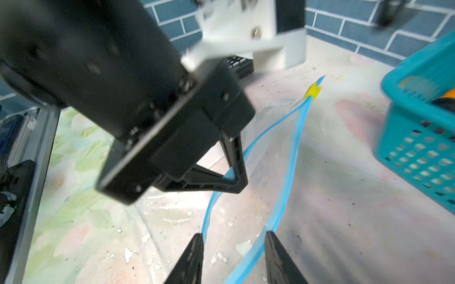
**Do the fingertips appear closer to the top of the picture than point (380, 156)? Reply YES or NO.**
NO

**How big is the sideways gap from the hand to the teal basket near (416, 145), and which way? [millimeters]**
198 millimetres to the right

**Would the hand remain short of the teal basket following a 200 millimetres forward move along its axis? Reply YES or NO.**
NO

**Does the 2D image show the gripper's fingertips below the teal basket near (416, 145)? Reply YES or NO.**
YES

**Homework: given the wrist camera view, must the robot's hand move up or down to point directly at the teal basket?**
up

